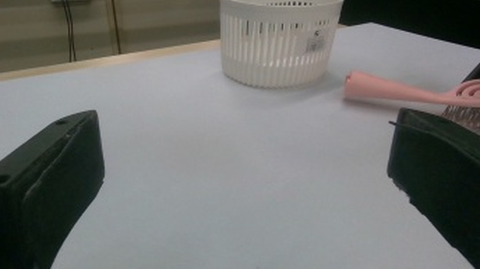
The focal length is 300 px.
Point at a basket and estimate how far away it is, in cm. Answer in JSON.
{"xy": [278, 39], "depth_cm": 33.7}
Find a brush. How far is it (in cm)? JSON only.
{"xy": [406, 88], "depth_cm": 31.2}
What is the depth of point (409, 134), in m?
0.08
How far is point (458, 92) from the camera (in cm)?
31.0
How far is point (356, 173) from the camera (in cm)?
24.1
